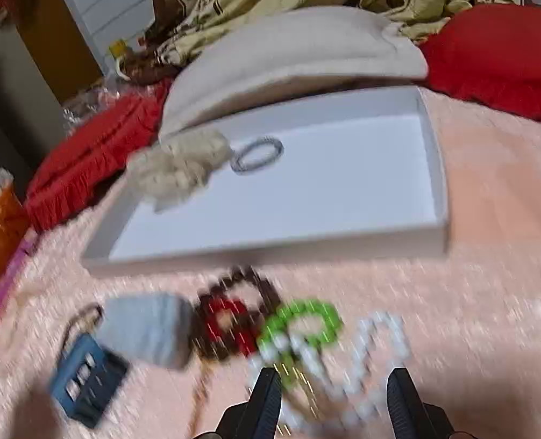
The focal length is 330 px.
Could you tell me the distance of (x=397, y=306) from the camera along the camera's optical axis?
0.175 metres

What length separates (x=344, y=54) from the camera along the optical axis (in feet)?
1.175

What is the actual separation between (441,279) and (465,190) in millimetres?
83

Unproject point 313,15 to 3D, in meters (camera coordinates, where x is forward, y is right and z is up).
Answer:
(0.420, 0.046, 0.305)

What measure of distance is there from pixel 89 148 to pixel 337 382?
48.7 cm

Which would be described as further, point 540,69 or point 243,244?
point 540,69

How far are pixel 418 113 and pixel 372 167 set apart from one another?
10.7 cm

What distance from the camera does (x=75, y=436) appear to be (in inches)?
7.56

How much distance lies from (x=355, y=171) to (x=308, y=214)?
0.199 ft

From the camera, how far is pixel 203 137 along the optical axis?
15.32 inches

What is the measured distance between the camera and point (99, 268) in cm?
29.6

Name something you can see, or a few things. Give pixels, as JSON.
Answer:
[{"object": "white bead bracelet", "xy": [363, 369]}, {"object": "green bead bracelet", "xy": [301, 324]}]

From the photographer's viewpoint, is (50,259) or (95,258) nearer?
(95,258)

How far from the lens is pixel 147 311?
200 millimetres

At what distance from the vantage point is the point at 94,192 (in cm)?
45.4

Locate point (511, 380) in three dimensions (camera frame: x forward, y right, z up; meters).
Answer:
(0.117, 0.118, -0.075)

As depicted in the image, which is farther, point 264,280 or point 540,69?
point 540,69

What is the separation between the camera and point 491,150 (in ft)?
0.774
